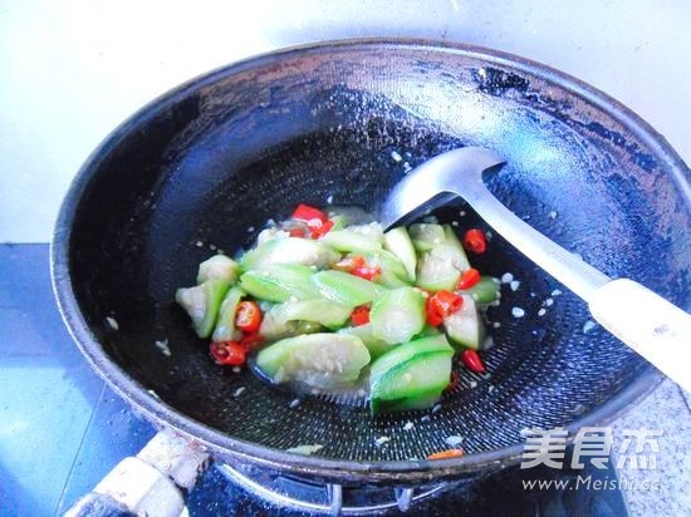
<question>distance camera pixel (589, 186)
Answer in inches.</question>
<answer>20.7 inches</answer>
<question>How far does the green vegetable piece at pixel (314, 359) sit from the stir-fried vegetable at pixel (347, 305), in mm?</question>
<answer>37 millimeters</answer>
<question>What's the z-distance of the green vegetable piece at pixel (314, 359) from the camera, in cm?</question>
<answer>48.5 centimeters</answer>
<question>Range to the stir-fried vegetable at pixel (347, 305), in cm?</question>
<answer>50.4 centimeters</answer>
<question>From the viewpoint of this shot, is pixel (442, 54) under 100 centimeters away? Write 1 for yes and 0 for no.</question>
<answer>1</answer>
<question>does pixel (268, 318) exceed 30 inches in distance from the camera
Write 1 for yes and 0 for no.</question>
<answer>0</answer>
